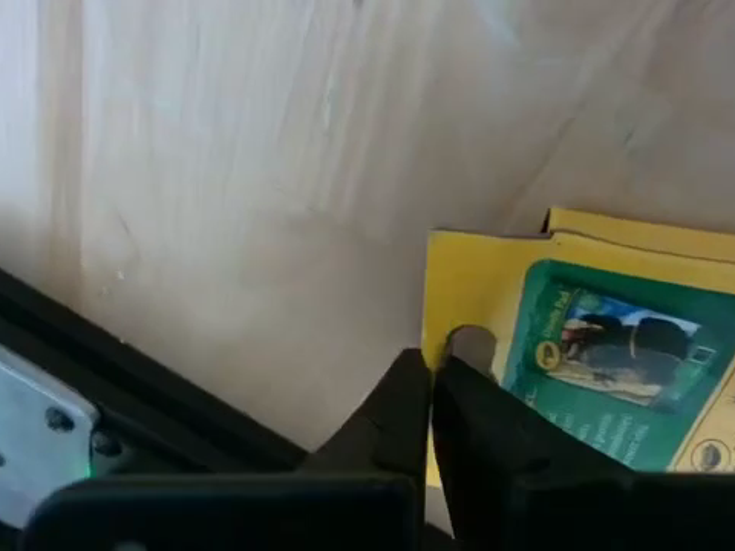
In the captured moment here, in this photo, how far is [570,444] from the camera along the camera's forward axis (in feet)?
0.211

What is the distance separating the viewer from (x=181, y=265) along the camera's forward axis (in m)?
0.141

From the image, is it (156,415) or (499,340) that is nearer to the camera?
(499,340)

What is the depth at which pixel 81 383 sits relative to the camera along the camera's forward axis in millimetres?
137

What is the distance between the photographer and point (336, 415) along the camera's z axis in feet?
0.494

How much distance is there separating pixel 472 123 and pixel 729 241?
0.155ft

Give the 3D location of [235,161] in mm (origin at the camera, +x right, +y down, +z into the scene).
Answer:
(-30, -26, 113)

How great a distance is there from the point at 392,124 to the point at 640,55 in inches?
1.64

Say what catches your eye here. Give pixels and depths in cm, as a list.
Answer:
- yellow packet [654, 368]: 9.3 cm

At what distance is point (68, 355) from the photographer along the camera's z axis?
14.2 cm

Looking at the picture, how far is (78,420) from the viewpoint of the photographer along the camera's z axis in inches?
5.17

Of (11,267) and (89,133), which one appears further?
(11,267)

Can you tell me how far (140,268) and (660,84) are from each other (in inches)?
5.41

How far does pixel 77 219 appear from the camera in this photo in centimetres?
14.7

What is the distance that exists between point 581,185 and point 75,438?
0.455 ft

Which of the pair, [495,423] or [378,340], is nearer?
[495,423]

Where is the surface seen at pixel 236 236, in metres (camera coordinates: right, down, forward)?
(-0.033, -0.010, 0.126)

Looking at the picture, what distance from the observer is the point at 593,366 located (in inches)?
3.81
